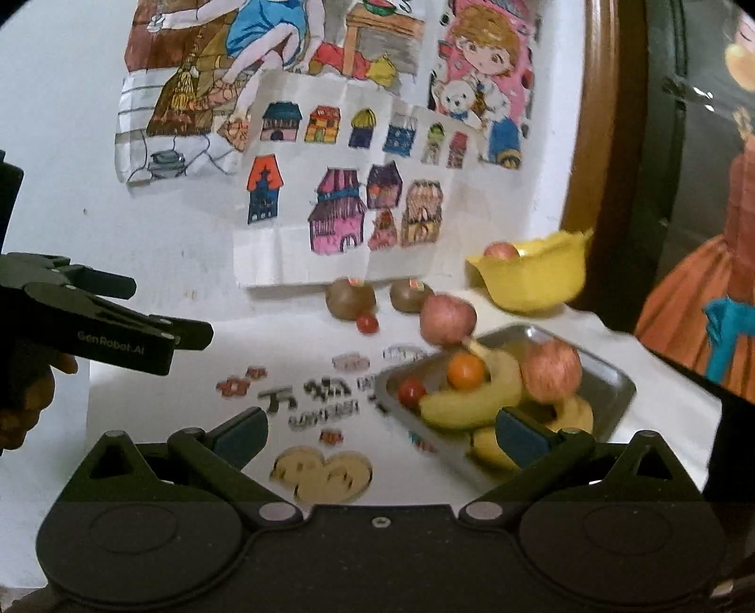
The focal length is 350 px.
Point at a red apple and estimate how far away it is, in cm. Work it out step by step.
Pixel: (446, 318)
Edge pixels: (420, 313), (474, 330)
Size in pixels = √((474 - 420)² + (330 - 313)²) = 57 px
Actual size ≈ 6.7 cm
Distance = focal length × actual size / size in pixels = 350 × 6.7 / 57 = 41.1 cm
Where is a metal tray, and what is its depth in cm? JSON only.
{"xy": [613, 382], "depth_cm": 38.4}
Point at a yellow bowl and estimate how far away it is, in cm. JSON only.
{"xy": [538, 278], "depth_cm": 47.2}
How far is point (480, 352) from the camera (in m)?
0.387
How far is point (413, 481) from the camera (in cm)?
23.8
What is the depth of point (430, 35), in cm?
37.3
